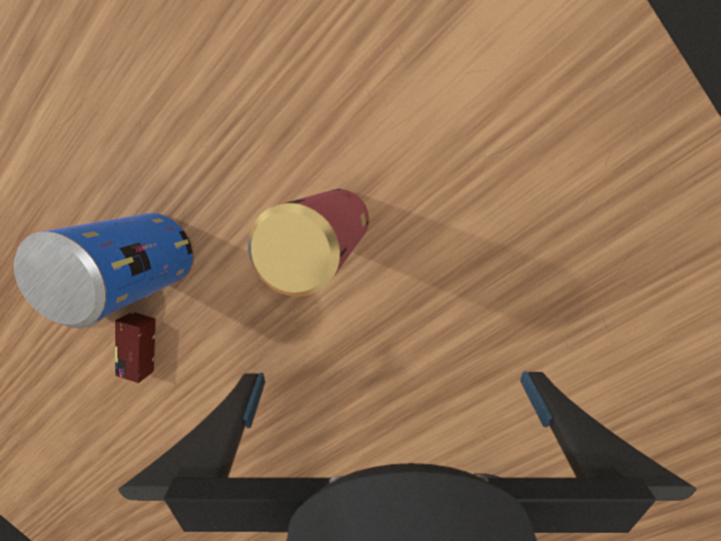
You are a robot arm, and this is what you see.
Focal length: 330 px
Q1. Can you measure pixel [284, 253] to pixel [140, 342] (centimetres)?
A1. 27.7 cm

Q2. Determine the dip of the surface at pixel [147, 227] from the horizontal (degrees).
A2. 90 deg

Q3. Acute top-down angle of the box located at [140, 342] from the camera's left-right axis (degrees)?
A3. 76 deg

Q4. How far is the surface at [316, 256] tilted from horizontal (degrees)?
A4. 0 deg

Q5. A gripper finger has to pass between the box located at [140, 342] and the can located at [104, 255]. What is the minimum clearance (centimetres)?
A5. 4.7 cm

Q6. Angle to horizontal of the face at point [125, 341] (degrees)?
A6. 0 deg

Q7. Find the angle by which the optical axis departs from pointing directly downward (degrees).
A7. 19 deg

